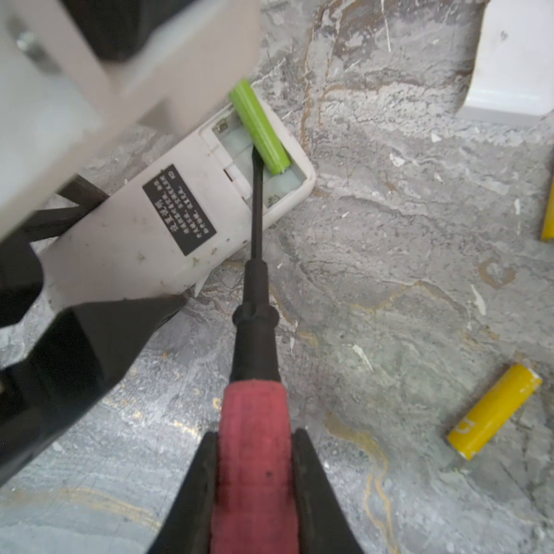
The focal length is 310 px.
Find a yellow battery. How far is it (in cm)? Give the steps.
Pixel: (518, 383)
Edge pixels: (457, 449), (531, 370)
Apparent span = √((531 - 457)² + (449 - 370)²) = 108 px
Actual span ≈ 4.2 cm
Distance from the camera = focal length × actual span / apparent span = 310 × 4.2 / 108 = 12.1 cm
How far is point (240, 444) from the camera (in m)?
0.079
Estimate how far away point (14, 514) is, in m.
0.158
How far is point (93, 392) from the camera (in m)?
0.074
